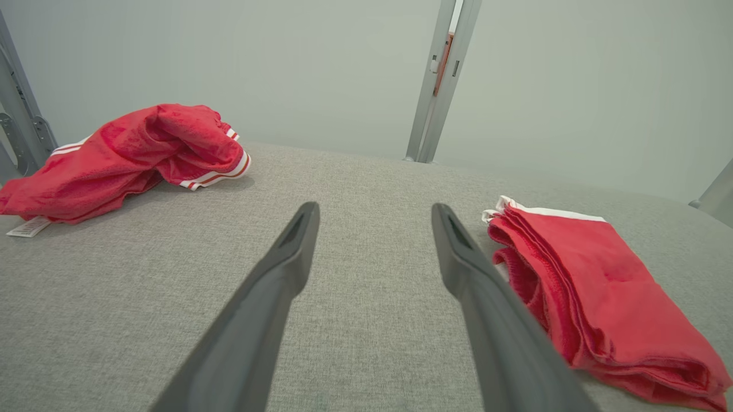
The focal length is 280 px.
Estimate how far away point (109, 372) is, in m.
0.156
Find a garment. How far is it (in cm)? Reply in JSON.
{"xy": [169, 142], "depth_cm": 27.1}
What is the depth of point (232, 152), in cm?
29.0
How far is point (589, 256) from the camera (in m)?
0.226
